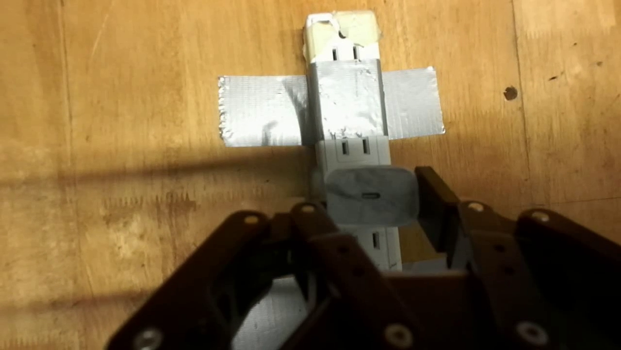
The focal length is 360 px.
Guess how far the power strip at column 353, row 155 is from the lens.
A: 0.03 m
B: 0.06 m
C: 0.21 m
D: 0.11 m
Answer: C: 0.21 m
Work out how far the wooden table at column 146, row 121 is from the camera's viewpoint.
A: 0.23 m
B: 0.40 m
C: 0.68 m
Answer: A: 0.23 m
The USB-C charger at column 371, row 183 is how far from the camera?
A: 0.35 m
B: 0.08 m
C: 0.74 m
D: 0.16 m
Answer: D: 0.16 m
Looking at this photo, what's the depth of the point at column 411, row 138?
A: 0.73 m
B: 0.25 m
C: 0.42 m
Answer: B: 0.25 m
